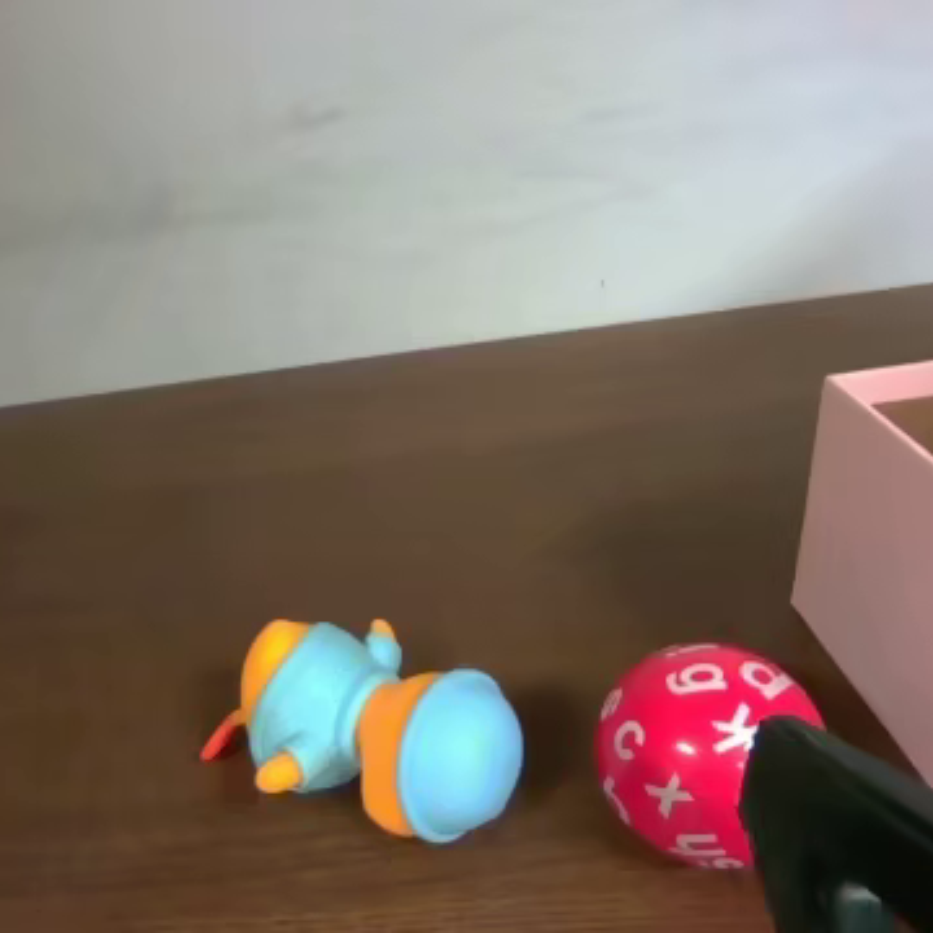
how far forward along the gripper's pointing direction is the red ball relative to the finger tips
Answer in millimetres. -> 114 millimetres
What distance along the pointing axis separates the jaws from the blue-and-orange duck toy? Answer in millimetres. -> 144 millimetres
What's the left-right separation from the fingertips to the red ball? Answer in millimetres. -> Right 95 millimetres
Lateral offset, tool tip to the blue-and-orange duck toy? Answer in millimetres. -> Left 4 millimetres
